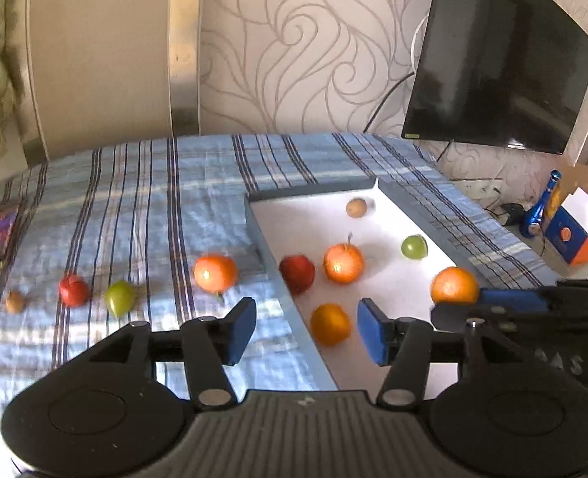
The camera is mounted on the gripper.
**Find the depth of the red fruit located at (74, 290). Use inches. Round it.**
Approximately 9 inches

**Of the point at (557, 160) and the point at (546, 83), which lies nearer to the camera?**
The point at (546, 83)

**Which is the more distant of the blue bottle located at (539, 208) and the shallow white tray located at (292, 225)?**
The blue bottle

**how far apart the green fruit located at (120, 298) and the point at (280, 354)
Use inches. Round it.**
Approximately 6 inches

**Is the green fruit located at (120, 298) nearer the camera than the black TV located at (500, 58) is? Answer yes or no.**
Yes

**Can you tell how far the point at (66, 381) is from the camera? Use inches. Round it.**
Approximately 2 inches

